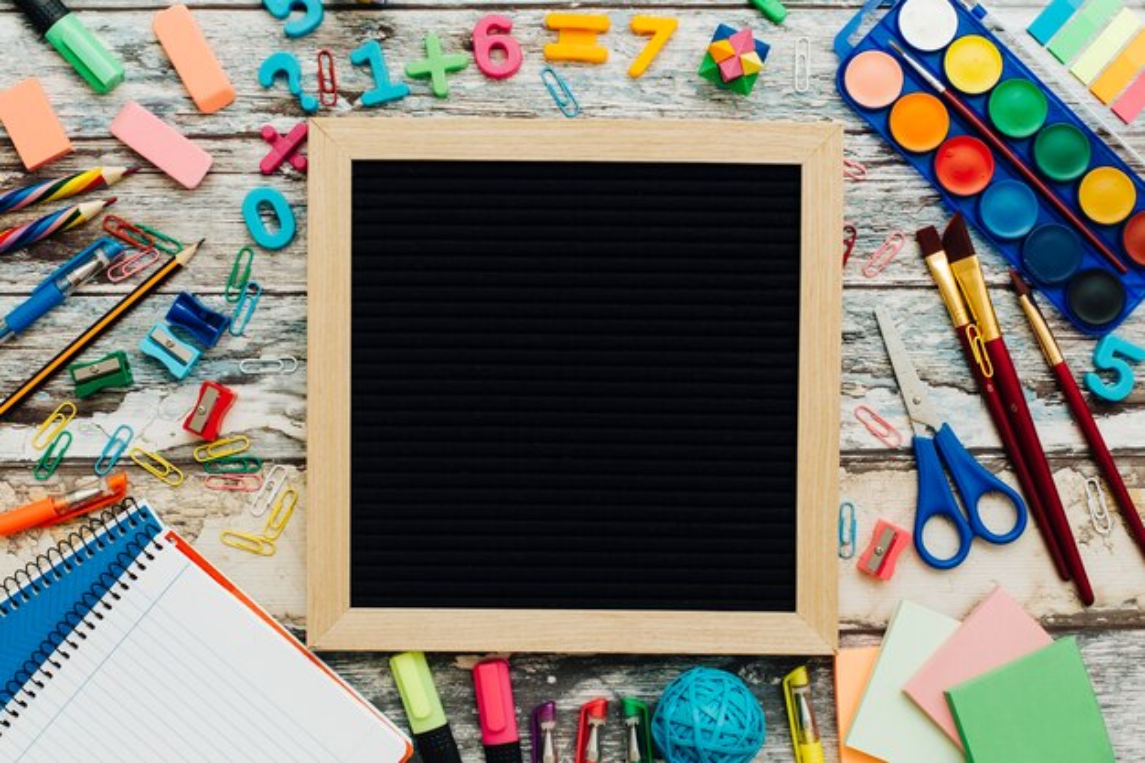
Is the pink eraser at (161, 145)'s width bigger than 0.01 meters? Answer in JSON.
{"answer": true}
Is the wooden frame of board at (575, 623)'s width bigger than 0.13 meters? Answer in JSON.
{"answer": true}
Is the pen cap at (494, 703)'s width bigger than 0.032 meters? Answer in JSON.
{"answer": false}
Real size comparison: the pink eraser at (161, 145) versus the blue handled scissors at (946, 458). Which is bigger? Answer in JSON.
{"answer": "blue handled scissors"}
